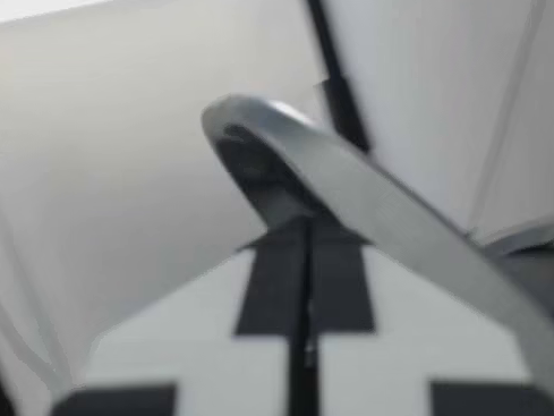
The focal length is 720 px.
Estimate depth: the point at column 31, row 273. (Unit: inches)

31.6 in.

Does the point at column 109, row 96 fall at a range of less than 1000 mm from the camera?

Yes.

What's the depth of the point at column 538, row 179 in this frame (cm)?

52.3 cm.

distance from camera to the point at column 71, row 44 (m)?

0.774 m.

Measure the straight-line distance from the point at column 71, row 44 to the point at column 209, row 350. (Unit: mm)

756 mm.

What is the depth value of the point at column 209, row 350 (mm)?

71 mm.

